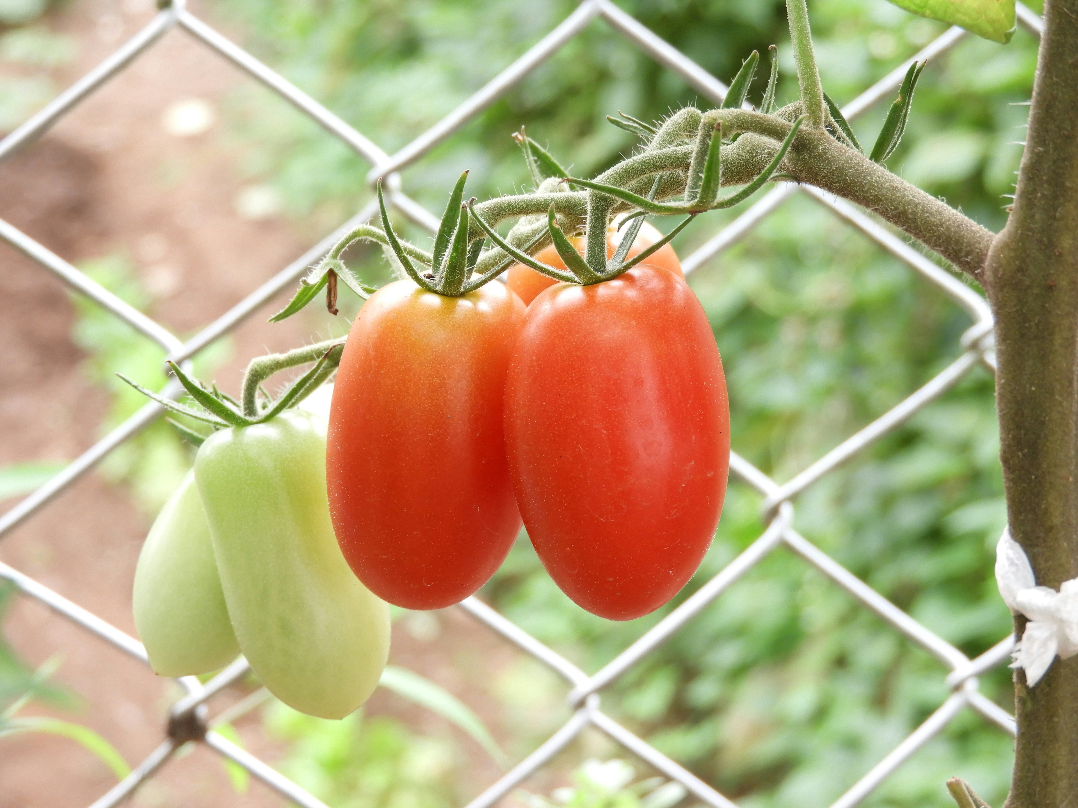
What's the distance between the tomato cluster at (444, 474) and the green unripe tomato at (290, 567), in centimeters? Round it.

4 cm

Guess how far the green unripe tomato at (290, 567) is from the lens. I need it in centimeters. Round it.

30 cm

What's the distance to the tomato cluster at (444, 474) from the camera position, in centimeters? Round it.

28 cm

